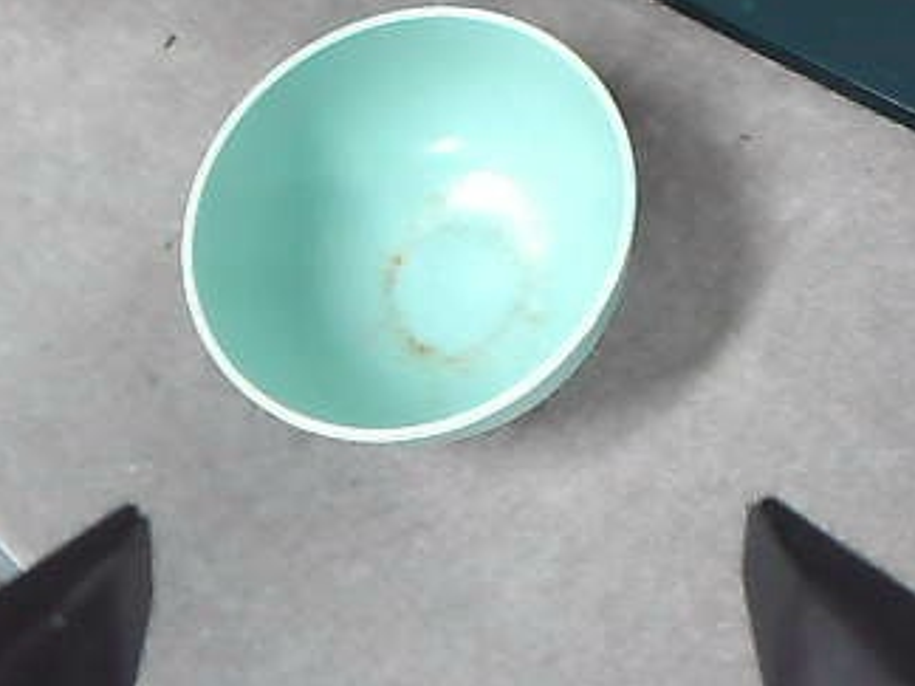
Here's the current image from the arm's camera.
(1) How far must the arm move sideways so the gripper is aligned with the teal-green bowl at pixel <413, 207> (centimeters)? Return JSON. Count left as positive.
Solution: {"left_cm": 1.0}
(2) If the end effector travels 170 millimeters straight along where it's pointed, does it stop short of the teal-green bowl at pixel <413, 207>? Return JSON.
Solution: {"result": true}
